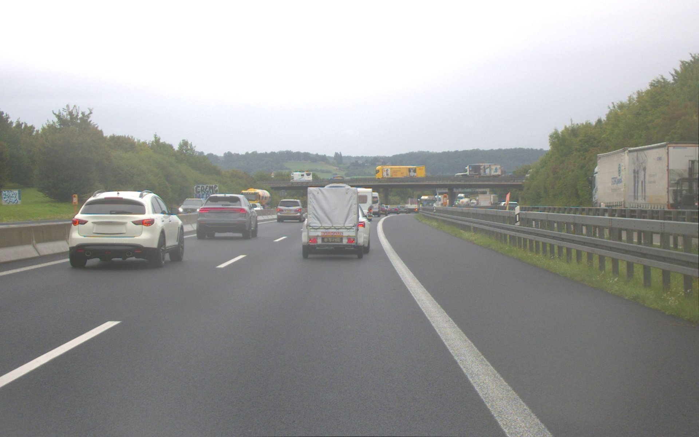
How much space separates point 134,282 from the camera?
72.1 ft

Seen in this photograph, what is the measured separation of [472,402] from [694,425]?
1633mm

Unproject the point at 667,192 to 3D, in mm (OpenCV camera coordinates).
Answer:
(14683, -1004, 57154)

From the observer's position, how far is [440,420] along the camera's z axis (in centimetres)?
863

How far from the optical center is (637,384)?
405 inches

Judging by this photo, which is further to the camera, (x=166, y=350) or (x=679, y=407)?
(x=166, y=350)

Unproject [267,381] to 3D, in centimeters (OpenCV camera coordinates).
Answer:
(-66, 137, 1034)

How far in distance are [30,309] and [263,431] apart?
364 inches

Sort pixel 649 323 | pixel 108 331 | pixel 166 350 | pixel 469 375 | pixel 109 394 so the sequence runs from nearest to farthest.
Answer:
pixel 109 394
pixel 469 375
pixel 166 350
pixel 108 331
pixel 649 323

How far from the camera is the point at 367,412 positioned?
29.2 feet

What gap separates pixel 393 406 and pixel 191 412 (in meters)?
1.47

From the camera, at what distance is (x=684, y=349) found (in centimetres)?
1295

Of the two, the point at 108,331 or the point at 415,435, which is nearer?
the point at 415,435

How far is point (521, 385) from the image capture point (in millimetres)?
10139

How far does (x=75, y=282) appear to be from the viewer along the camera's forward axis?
21715 mm

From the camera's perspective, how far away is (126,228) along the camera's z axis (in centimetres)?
2516

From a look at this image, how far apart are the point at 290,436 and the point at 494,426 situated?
4.60 ft

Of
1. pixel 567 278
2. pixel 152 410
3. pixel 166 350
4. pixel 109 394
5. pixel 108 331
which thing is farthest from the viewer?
pixel 567 278

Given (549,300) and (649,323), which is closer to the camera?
(649,323)

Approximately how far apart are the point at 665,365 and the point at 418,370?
2311mm

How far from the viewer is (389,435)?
8.10 metres

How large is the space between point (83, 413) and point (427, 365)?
3.68m

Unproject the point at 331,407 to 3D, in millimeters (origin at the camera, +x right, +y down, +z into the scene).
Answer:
(-115, 1395, 9077)
